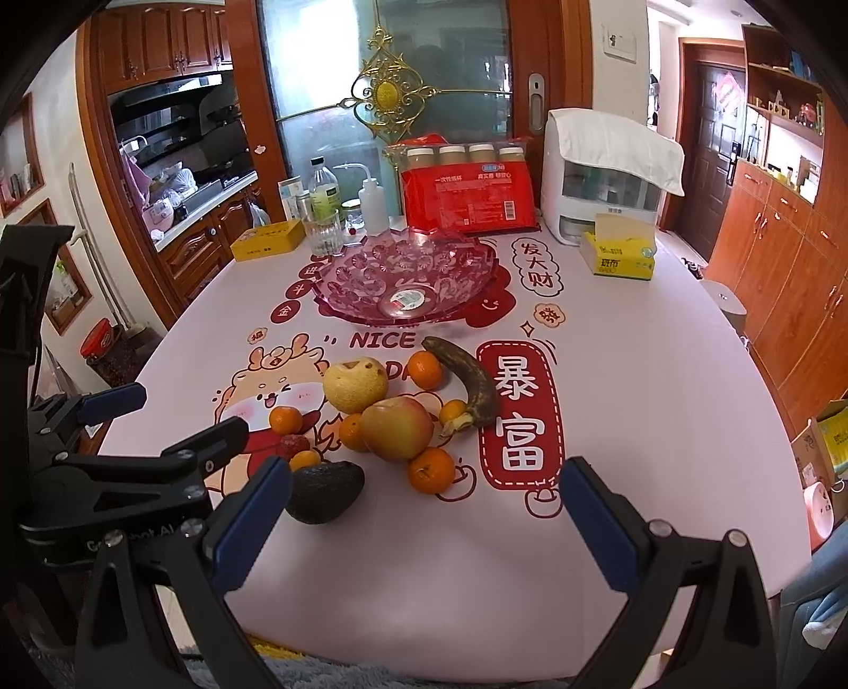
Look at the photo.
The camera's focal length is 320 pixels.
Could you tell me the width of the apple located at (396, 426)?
64 millimetres
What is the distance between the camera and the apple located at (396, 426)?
277 millimetres
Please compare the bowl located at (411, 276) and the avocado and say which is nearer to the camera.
the avocado
